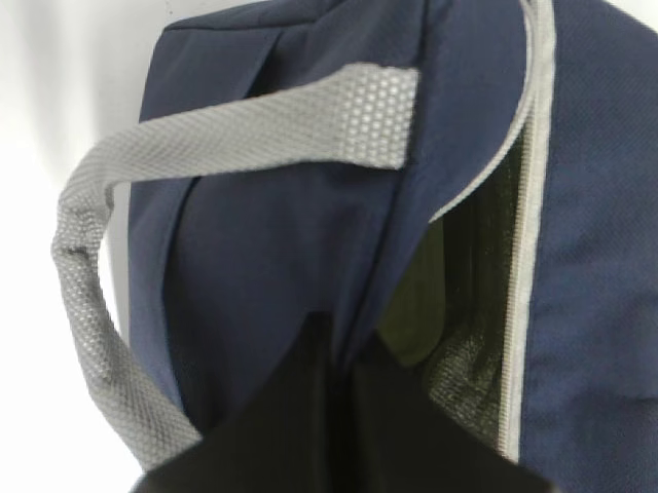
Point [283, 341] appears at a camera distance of 0.115 meters.
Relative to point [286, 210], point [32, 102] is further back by 0.158 meters.
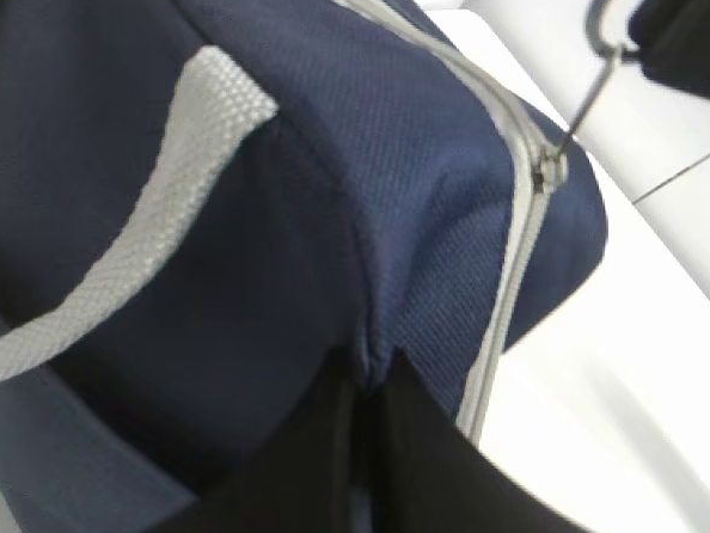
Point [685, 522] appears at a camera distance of 0.468 meters.
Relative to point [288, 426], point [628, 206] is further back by 0.597 meters.
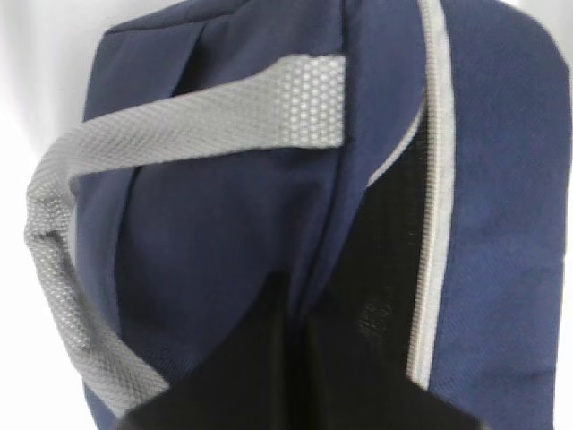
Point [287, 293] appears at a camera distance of 0.102 meters.
